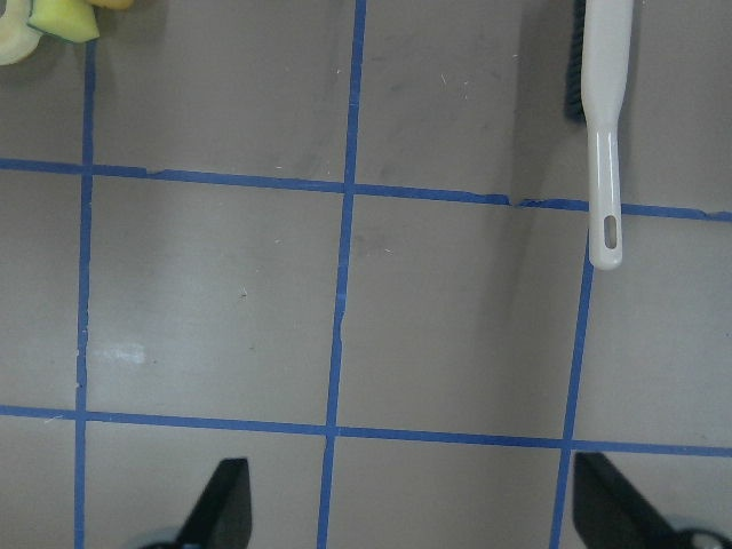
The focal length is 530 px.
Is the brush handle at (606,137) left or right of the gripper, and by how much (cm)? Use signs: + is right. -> 18.6
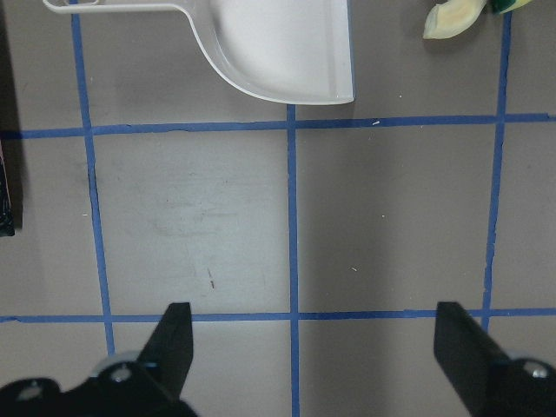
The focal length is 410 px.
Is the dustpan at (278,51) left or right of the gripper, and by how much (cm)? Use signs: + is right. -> -2.6
